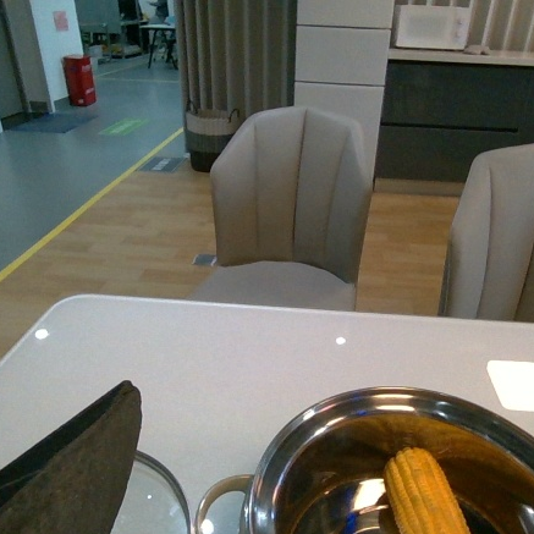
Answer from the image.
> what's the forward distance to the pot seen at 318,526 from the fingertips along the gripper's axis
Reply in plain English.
Close to 18.0 centimeters.
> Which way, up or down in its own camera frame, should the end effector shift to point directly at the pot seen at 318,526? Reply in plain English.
Move the hand down.
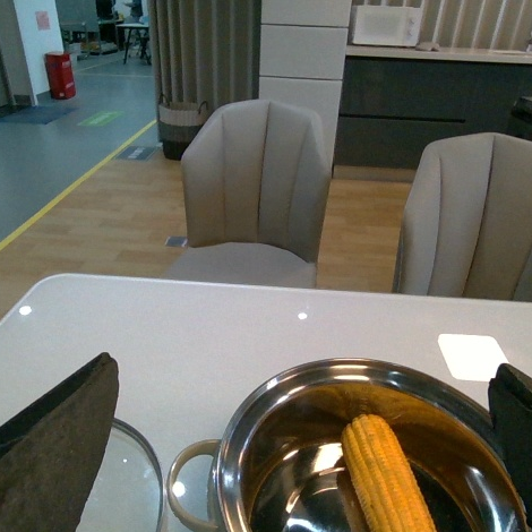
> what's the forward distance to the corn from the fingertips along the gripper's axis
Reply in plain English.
Close to 15.2 centimeters.
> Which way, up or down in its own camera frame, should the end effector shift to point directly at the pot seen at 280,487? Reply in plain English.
Move the hand down.
